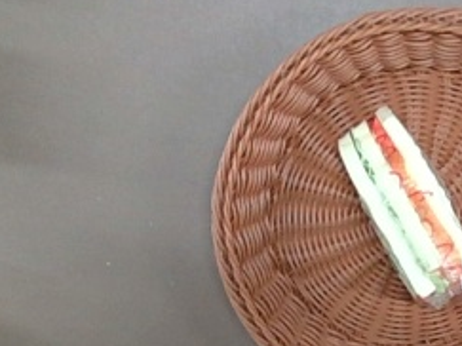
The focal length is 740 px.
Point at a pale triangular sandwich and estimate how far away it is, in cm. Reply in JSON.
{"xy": [409, 206], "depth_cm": 48.3}
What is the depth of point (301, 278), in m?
0.576
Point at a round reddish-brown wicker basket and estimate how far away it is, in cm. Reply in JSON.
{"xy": [280, 249], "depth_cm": 57.2}
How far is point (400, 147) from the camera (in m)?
0.508
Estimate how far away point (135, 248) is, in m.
0.590
